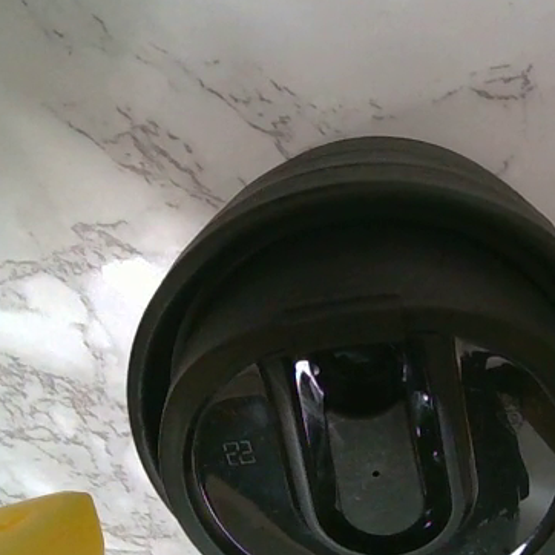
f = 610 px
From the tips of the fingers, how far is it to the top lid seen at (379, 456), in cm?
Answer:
1.1 cm
